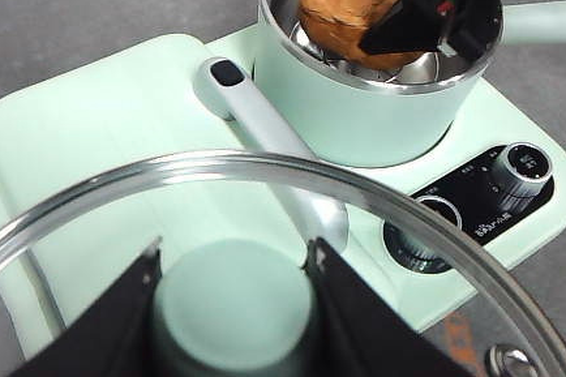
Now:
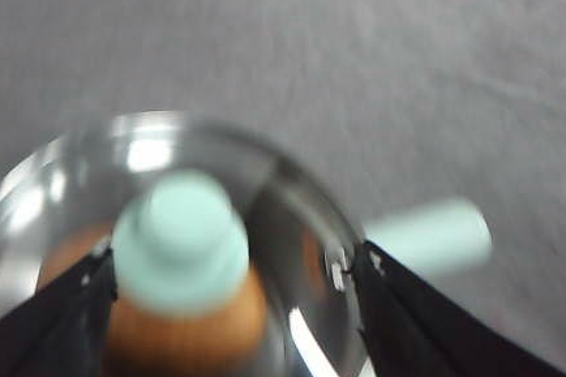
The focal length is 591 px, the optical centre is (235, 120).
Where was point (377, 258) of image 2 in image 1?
on the gripper
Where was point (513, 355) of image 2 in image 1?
on the gripper
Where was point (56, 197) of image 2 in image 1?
out of view
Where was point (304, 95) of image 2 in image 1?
out of view
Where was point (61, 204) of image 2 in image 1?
out of view
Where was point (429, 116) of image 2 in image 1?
out of view
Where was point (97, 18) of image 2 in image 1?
out of view
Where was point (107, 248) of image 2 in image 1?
on the gripper
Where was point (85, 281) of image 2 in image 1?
on the gripper
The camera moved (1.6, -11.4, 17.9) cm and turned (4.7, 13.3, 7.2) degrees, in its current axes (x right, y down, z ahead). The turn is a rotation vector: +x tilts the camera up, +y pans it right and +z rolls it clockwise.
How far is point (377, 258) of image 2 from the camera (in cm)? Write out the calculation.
Same point in image 1: it moves with the camera, so can't triangulate
Depth by eye ≈ 10.9 cm
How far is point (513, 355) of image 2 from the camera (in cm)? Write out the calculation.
Same point in image 1: it moves with the camera, so can't triangulate
Depth by eye ≈ 7.8 cm
